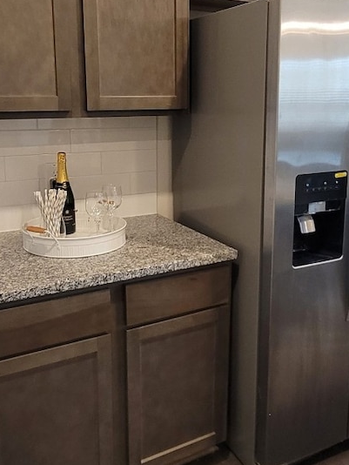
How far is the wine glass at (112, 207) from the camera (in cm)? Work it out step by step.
Edge pixels: (111, 184), (113, 228)
Actual size: about 18.1 cm
Size in the image = sqrt((113 - 111)^2 + (228 - 184)^2) = 44 px
Focal length: about 490 px
Depth = focal length * actual size / size in the image = 490 * 18.1 / 44 = 201.6 cm
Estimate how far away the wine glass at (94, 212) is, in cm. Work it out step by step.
Edge pixels: (96, 192), (96, 232)
Actual size: about 16.3 cm
Size in the image = 232 - 192 = 40 px
Depth = focal length * actual size / size in the image = 490 * 16.3 / 40 = 199.7 cm
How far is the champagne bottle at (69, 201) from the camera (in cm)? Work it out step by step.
Edge pixels: (57, 152), (73, 233)
Actual size: about 30.4 cm
Size in the image = sqrt((73 - 57)^2 + (233 - 152)^2) = 83 px
Depth = focal length * actual size / size in the image = 490 * 30.4 / 83 = 179.5 cm
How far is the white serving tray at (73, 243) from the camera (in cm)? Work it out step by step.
Edge pixels: (22, 241), (126, 231)
Actual size: about 36.0 cm
Size in the image = sqrt((126 - 22)^2 + (241 - 231)^2) = 104 px
Depth = focal length * actual size / size in the image = 490 * 36.0 / 104 = 169.6 cm
